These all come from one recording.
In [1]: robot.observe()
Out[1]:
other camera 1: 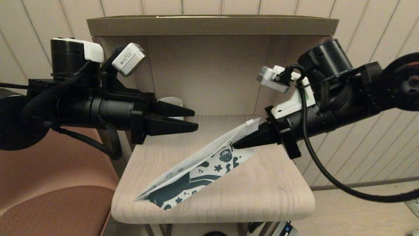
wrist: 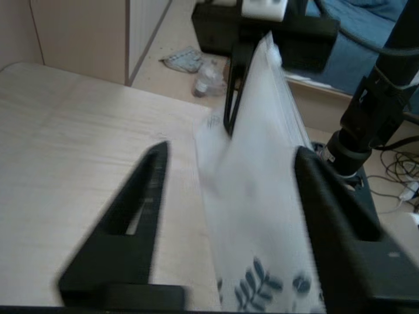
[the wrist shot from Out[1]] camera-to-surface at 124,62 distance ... 401mm.
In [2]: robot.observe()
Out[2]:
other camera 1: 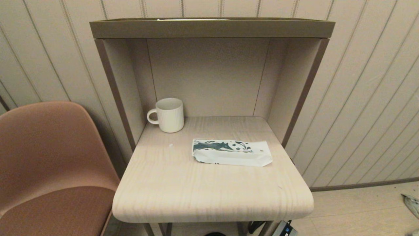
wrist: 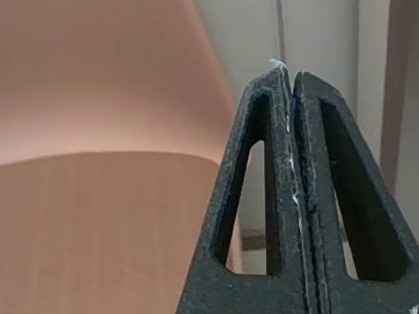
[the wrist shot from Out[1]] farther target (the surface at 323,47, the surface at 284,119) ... The surface at 323,47.
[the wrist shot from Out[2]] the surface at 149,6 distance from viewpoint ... 525mm.
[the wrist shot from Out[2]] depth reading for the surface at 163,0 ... 519mm.
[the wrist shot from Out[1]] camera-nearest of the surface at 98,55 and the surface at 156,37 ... The surface at 98,55.
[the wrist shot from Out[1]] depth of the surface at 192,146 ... 381mm.
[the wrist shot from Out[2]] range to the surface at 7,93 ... 589mm.
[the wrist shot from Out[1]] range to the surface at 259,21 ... 210mm.
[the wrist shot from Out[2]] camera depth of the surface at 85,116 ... 612mm.
